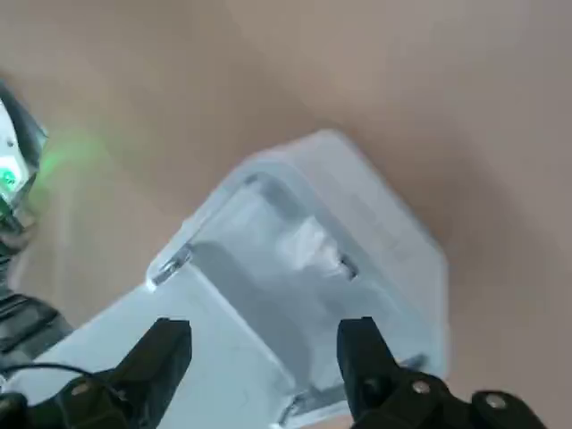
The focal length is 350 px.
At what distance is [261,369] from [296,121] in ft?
0.630

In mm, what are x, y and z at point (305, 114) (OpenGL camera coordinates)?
(13, 82, -274)

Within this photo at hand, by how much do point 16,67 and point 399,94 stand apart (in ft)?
1.401

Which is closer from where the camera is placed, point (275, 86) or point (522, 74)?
point (522, 74)

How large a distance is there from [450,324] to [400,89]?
193mm

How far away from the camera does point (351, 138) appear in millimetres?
266

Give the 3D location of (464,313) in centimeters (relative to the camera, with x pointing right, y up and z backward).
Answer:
(14.2, -7.7, -27.8)

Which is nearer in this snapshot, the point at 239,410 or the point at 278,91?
the point at 239,410

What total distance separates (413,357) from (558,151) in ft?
0.517

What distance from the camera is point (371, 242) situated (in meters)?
0.183

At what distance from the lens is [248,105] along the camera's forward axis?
291 millimetres

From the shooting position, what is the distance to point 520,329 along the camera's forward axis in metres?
0.265

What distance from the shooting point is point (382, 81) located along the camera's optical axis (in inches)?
9.54

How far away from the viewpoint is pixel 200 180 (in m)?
0.341

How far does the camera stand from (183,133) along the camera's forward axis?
32.9 centimetres

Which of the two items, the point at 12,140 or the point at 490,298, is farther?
the point at 12,140

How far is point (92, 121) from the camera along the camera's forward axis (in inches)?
14.70
